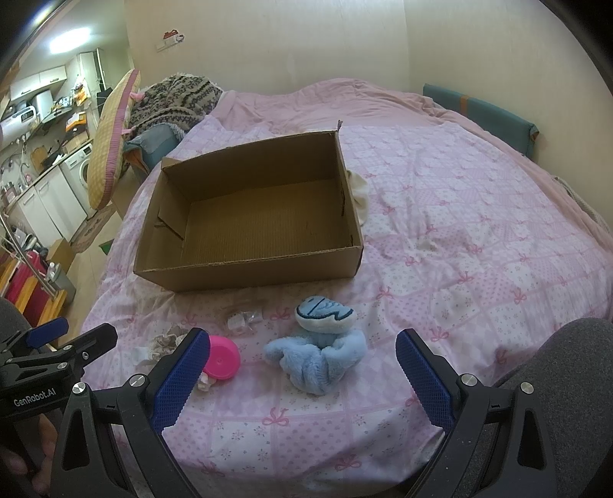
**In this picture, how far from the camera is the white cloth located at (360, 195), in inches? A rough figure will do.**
16 in

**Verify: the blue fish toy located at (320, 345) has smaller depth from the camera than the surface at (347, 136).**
yes

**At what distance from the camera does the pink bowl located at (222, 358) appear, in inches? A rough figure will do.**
8 in

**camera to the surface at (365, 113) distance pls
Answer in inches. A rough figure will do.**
40 in

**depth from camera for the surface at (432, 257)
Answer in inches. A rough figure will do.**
13 in

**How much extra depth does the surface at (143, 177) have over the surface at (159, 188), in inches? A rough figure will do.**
10 in

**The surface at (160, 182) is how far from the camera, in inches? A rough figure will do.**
12 in

